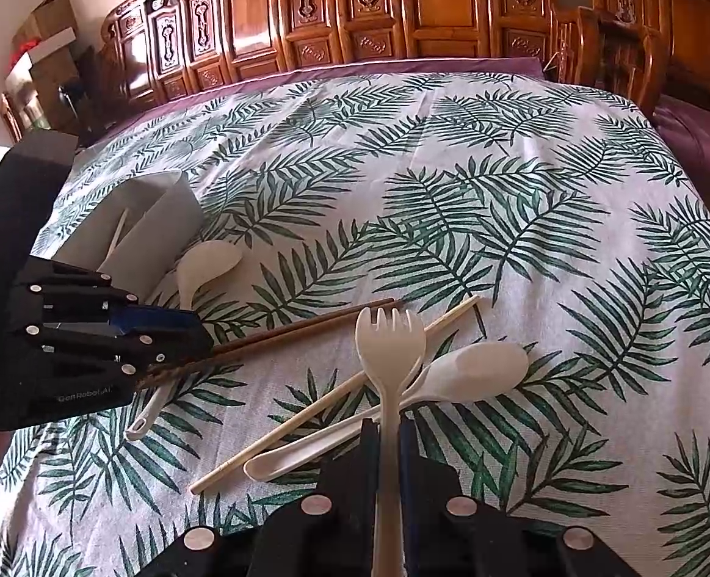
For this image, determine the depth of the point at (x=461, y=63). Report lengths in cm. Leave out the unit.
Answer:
91.1
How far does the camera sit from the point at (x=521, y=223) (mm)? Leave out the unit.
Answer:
253
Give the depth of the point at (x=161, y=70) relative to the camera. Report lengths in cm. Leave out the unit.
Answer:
135.6
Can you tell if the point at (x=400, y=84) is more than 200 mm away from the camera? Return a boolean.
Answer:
true
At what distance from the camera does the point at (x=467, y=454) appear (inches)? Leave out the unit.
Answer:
6.1
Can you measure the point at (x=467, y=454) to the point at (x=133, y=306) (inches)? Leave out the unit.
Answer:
7.8
